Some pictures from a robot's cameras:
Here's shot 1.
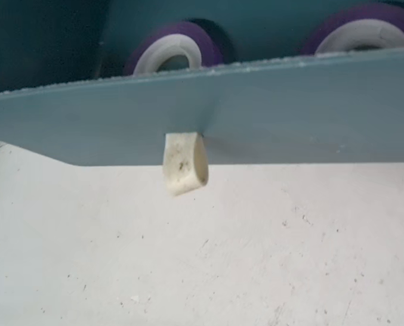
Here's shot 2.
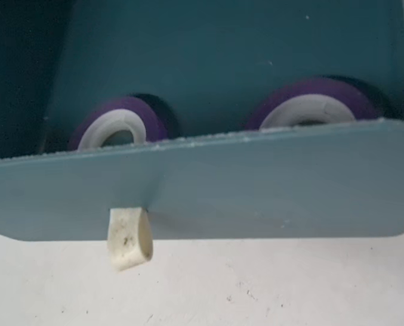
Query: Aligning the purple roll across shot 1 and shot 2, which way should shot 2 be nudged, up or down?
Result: up
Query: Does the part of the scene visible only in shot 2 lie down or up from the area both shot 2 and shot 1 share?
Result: up
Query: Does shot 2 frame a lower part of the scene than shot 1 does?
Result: no
